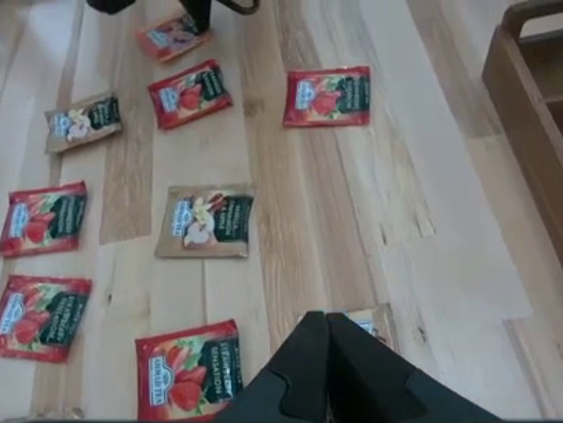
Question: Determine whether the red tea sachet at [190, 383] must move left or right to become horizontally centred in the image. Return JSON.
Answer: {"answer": "right"}

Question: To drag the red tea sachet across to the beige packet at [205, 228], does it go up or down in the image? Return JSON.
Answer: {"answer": "up"}

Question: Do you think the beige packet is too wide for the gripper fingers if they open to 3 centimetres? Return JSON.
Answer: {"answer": true}

